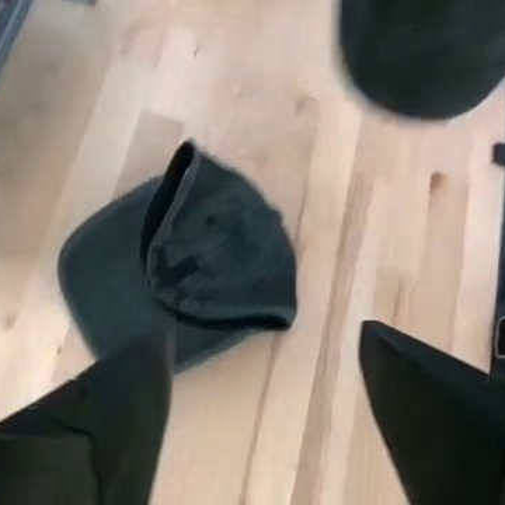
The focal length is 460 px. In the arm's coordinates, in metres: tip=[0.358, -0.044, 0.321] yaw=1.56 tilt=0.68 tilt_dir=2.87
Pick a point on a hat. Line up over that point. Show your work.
Hat: pixel (191, 267)
Spot straight below the gripper: (164, 383)
Error right in the picture ≈ 0.021 m
Error up in the picture ≈ 0.107 m
Picture right, in the arm's axes = (cos(yaw), sin(yaw)) = (cos(1.56), sin(1.56)) = (0.011, 1.000)
Picture up, in the arm's axes = (-sin(yaw), cos(yaw)) = (-1.000, 0.011)
Move = error right × picture right + error up × picture up = 0.021 × (0.011, 1.000) + 0.107 × (-1.000, 0.011) = (-0.107, 0.022) m
New position = tip + move = (0.358, -0.044) + (-0.107, 0.022) = (0.251, -0.022) m
Distance to move = √((-0.107)² + 0.022²) = 0.109 m
Lined up already (within 0.02 m)? 0.109 ≥ 0.02, so no
